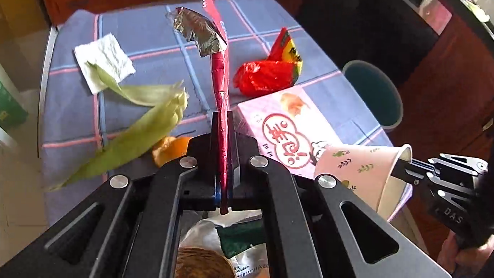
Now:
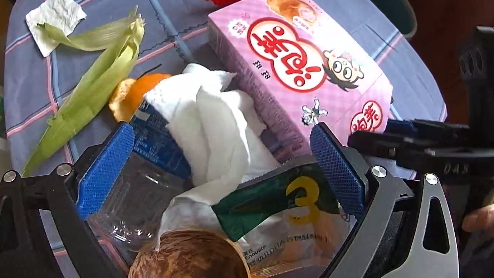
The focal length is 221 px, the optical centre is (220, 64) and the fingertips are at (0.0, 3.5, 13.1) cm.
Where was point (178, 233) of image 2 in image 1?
[187, 249]
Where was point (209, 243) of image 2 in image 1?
[208, 260]
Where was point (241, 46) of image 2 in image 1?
[257, 132]
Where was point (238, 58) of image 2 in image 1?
[253, 139]
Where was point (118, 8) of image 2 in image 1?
[164, 73]
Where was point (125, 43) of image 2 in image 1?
[172, 109]
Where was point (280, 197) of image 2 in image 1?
[263, 232]
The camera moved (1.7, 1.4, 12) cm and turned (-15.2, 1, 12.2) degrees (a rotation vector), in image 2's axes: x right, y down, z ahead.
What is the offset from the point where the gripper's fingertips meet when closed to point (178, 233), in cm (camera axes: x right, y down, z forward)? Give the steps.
In image 1: (187, 249)
Lens distortion: too large to triangulate
Depth ≈ 14.0 cm
Right of the camera ≈ -3.5 cm
Down from the camera ≈ 13.9 cm
Offset = (right, down, depth) − fingertips = (-3.5, 13.9, 14.0) − (0.0, 3.5, 13.1) = (-3.5, 10.4, 0.9) cm
Would closing now pinch that exact spot? no
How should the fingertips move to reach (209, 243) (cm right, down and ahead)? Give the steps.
In image 1: (208, 260)
Lens distortion: too large to triangulate
Depth ≈ 13.7 cm
Right of the camera ≈ -0.9 cm
Down from the camera ≈ 14.8 cm
Offset = (right, down, depth) − fingertips = (-0.9, 14.8, 13.7) − (0.0, 3.5, 13.1) = (-0.9, 11.3, 0.6) cm
Would closing now pinch that exact spot? no
